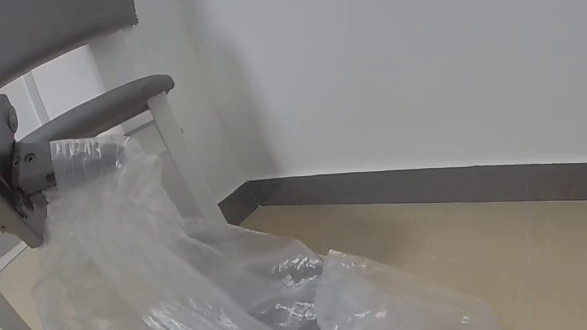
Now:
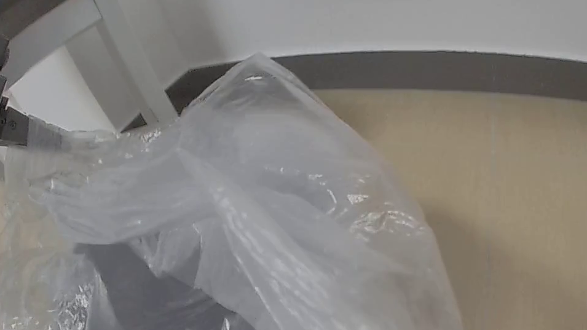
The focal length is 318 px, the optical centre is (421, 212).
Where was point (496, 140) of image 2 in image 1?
[533, 250]
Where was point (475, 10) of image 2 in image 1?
[504, 126]
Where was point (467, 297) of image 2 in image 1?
out of view
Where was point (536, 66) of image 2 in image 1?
[567, 172]
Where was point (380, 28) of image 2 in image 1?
[418, 148]
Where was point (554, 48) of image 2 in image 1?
[582, 153]
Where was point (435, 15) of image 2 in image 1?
[467, 133]
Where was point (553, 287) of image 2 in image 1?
out of view
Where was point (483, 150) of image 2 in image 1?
[520, 262]
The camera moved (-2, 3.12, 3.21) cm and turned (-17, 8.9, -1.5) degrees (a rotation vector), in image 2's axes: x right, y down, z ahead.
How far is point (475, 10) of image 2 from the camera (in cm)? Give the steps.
In image 1: (504, 126)
Lens distortion: too large to triangulate
Estimated depth ~ 53.8 cm
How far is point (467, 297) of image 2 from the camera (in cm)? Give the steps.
In image 1: out of view, so can't triangulate
Estimated depth ~ 38.0 cm
